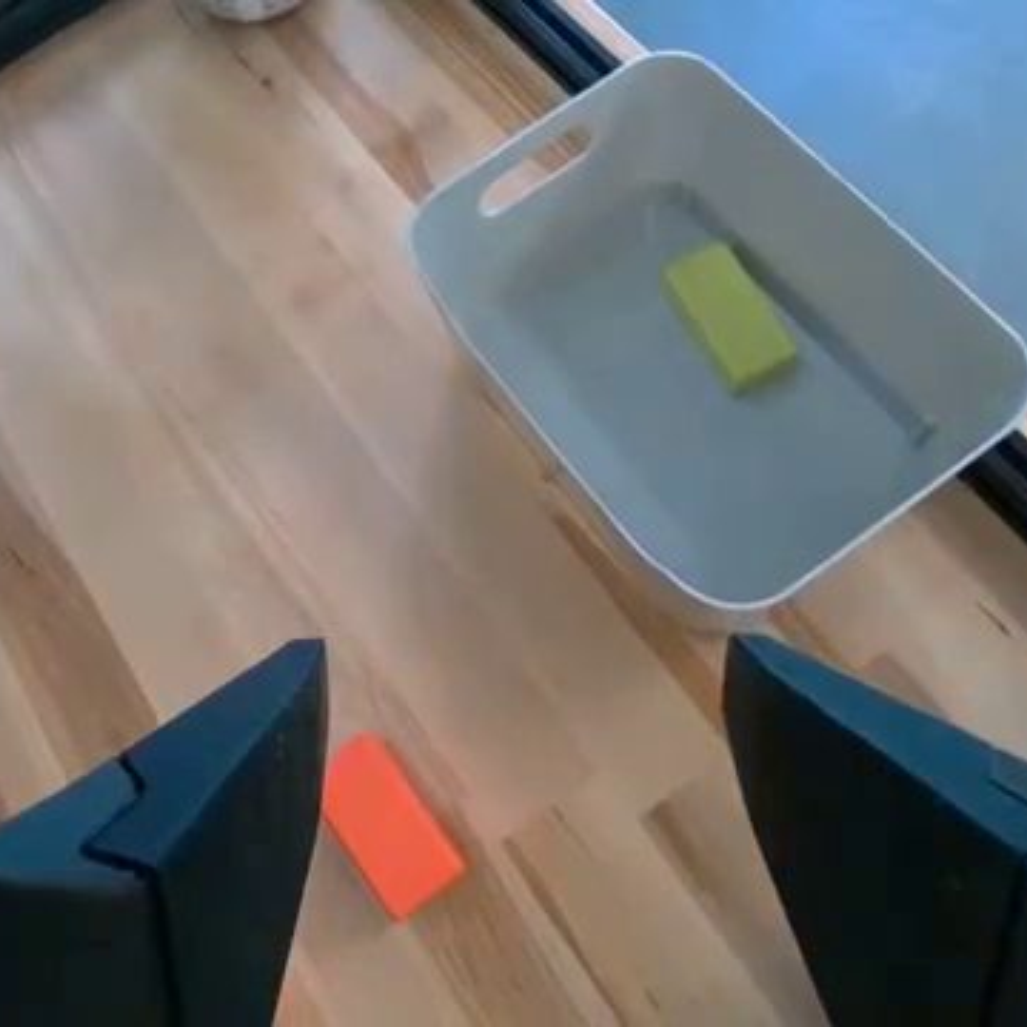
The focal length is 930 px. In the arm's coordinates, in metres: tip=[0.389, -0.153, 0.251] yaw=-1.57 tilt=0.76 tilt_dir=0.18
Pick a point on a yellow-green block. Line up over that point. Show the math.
Yellow-green block: at (731, 318)
Spot straight below the gripper: (591, 822)
Error right in the picture ~ 0.070 m
Error up in the picture ~ 0.200 m
Picture right, in the arm's axes = (cos(yaw), sin(yaw)) = (cos(-1.57), sin(-1.57)) = (0.001, -1.000)
Picture up, in the arm's axes = (-sin(yaw), cos(yaw)) = (1.000, 0.001)
Move = error right * picture right + error up * picture up = 0.070 * (0.001, -1.000) + 0.200 * (1.000, 0.001) = (0.200, -0.070) m
Target = tip + move = (0.389, -0.153) + (0.200, -0.070) = (0.589, -0.223) m
Distance to move = sqrt(0.200**2 + (-0.070)**2) = 0.212 m
Lined up before moving (within 0.02 m)? 0.212 >= 0.02, so no
